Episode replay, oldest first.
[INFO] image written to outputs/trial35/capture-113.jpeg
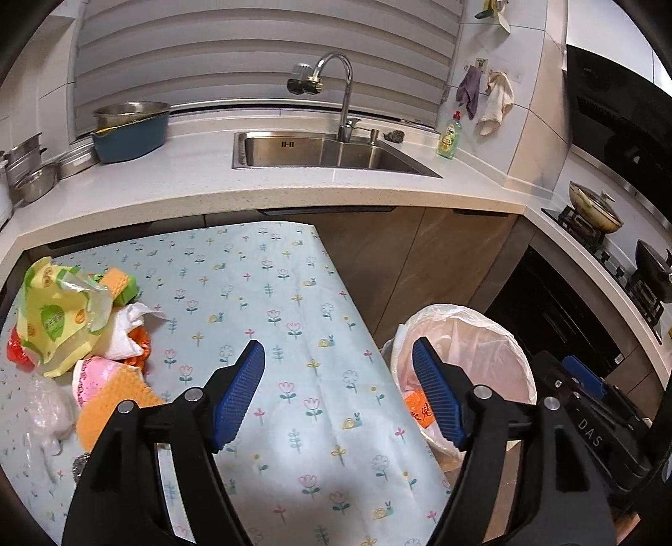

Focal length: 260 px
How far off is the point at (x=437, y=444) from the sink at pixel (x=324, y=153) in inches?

37.0 inches

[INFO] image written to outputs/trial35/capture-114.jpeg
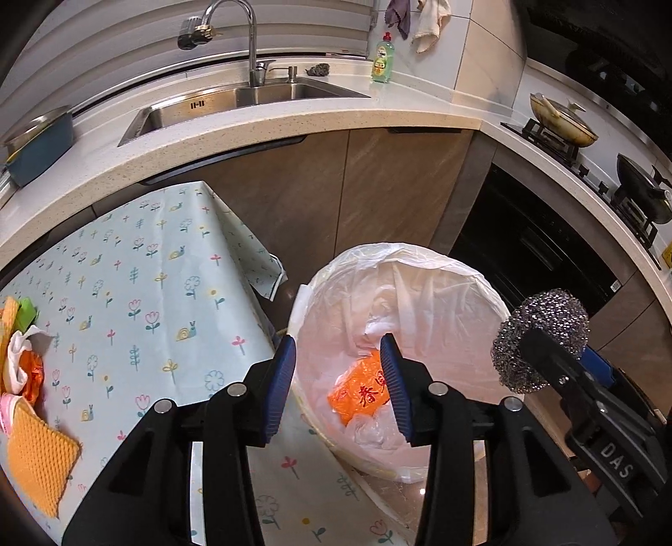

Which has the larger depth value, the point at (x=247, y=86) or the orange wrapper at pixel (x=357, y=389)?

The point at (x=247, y=86)

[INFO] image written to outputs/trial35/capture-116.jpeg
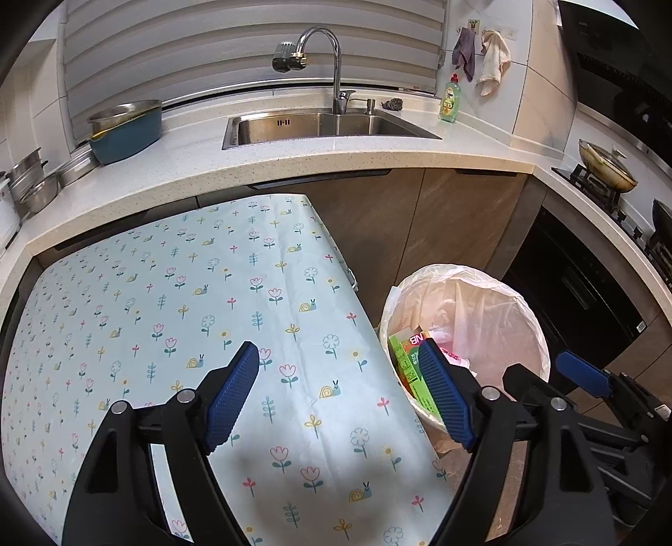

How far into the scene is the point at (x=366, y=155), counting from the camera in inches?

18.6 inches

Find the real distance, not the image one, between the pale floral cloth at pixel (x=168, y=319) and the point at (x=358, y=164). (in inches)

16.8 inches

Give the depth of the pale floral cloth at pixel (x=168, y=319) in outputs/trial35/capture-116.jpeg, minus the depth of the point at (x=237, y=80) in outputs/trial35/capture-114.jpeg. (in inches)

-16.4 inches

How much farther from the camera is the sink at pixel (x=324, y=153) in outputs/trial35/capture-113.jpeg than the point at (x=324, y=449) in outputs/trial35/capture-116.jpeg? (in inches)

28.4 inches

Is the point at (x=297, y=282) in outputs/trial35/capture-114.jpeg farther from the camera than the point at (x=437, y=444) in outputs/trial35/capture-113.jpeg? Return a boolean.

True

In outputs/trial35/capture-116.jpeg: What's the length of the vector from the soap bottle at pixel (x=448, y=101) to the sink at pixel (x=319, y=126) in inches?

21.4 inches

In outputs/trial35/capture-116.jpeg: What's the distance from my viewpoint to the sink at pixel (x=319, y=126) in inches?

33.2 inches

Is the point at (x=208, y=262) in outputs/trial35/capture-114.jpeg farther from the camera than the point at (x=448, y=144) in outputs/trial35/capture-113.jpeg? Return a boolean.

False

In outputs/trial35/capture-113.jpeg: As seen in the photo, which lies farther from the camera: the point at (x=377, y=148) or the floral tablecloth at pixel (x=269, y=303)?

The point at (x=377, y=148)

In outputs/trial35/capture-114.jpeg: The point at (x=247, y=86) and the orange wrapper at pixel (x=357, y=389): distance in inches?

35.3 inches

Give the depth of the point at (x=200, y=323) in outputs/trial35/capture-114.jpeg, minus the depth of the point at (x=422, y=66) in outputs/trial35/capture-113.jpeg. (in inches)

-26.1 inches

